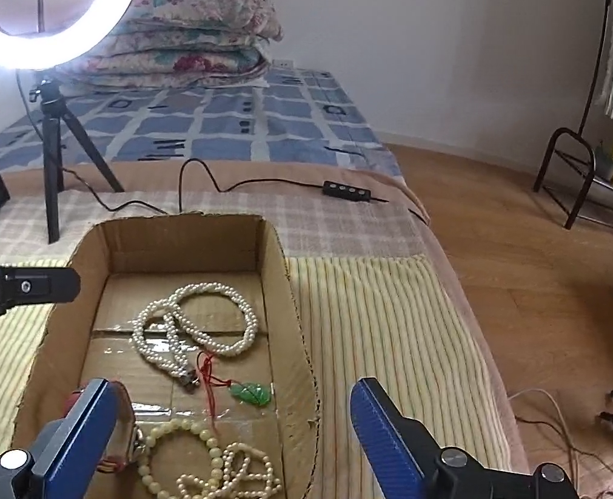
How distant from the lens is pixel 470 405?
27.8cm

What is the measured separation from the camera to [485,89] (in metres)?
1.563

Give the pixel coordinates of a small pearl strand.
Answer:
(241, 487)

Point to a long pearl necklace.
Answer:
(171, 334)

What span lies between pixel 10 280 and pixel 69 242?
0.911 feet

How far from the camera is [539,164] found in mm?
1791

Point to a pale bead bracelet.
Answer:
(180, 462)

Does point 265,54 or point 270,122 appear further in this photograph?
point 265,54

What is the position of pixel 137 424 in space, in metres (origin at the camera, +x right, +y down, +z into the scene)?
(-0.115, 0.123, 0.222)

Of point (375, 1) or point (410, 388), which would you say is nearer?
point (410, 388)

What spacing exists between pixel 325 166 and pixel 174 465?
50.4 cm

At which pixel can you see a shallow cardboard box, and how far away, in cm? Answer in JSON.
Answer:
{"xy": [279, 317], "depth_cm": 28.8}

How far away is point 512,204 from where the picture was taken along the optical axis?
1.443 metres

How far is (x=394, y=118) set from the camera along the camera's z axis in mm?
1660

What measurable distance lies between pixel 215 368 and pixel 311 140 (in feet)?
1.867

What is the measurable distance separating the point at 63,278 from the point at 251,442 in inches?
6.38

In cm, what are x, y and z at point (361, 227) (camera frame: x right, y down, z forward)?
(7.0, -2.8, 47.1)

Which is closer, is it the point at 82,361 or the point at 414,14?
the point at 82,361

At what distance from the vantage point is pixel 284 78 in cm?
126.0

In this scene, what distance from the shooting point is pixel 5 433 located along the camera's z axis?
18.8 cm

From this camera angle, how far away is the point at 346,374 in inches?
11.39
